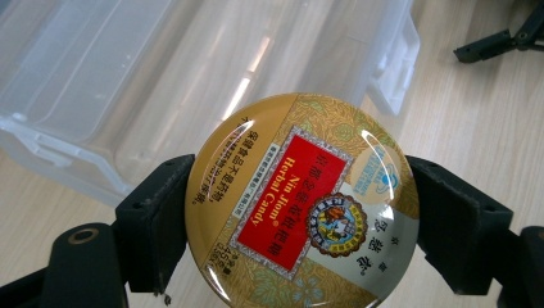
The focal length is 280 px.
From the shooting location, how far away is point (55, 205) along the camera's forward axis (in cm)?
24.6

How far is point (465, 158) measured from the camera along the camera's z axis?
249 millimetres

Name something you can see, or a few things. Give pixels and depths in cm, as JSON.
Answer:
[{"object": "round candy tin", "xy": [302, 203], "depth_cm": 7.8}, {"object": "open box", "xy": [128, 77], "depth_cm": 27.7}]

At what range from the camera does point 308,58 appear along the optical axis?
280 millimetres

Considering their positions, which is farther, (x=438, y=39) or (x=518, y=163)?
(x=438, y=39)

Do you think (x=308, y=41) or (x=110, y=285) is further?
(x=308, y=41)

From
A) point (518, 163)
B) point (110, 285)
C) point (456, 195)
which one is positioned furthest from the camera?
point (518, 163)

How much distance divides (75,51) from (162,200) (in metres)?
0.30

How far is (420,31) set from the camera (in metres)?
0.29

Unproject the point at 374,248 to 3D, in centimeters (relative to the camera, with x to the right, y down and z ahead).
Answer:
(2.8, 2.6, 7.7)

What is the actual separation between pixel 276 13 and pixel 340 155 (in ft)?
0.86

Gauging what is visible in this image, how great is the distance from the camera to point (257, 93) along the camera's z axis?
0.27m

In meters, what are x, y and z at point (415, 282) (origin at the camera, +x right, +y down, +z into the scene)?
(0.116, 0.104, 0.224)

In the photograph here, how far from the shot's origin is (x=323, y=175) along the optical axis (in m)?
0.08

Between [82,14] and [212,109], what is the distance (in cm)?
18.5

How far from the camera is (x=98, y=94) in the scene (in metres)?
0.27

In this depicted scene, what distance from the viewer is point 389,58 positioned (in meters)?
0.18

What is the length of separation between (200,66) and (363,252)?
9.95 inches
